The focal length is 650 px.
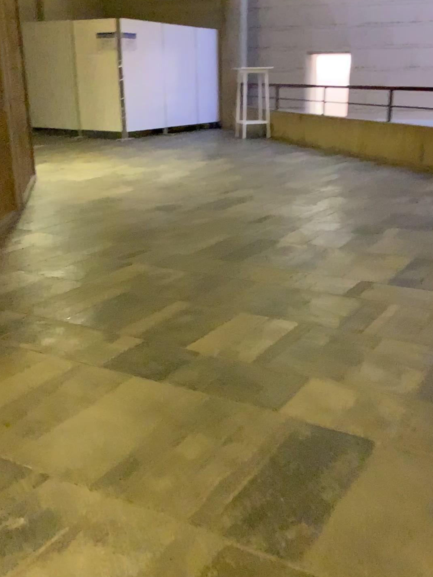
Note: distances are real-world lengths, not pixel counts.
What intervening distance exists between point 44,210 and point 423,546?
416cm

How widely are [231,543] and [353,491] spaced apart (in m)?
0.38

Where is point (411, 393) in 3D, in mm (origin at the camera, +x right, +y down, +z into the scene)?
(671, 363, 2206)

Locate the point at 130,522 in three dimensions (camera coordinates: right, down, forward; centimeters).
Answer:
(-21, 57, 159)

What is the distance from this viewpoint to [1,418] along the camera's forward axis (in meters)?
2.11

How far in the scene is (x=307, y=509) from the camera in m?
1.62

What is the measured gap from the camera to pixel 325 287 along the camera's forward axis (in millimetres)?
3337

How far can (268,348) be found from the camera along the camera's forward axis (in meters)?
2.60

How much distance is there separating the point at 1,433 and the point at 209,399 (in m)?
0.67

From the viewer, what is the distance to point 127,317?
117 inches

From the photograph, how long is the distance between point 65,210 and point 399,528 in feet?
13.2

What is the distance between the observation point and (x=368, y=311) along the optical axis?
117 inches

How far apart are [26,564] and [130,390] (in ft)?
2.84

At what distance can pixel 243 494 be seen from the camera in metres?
1.69

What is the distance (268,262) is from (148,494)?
2257 mm

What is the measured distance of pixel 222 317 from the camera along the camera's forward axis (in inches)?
116

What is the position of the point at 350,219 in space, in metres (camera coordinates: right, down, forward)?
(0.99, -0.51, 4.79)

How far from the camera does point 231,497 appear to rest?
5.50ft
